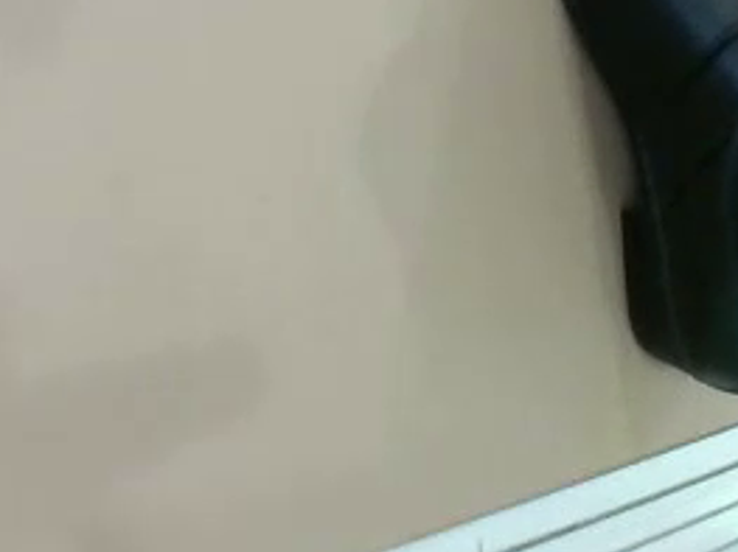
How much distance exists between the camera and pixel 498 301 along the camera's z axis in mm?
390

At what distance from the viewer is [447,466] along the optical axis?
0.389 m

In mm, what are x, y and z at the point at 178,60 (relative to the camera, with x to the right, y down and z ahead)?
(-62, -71, 325)

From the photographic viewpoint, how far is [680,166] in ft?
1.158

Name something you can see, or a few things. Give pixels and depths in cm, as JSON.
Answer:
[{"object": "shoe", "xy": [711, 74], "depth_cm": 33.4}]

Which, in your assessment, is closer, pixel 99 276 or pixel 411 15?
pixel 99 276

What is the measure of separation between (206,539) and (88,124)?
147 millimetres

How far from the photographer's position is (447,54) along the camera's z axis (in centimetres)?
37.0

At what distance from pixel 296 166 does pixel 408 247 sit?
0.053 m

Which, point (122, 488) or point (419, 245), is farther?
point (419, 245)

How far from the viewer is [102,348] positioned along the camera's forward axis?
1.060 feet

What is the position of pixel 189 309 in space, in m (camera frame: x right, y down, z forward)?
(-0.060, 0.010, 0.335)

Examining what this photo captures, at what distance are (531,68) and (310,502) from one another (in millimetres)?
185

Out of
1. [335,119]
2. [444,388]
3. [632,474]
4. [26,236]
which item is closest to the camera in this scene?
[26,236]

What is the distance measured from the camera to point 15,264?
30.7 cm

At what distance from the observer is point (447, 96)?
0.372 m

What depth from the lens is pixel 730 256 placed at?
0.344 m

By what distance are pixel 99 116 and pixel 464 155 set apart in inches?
5.34
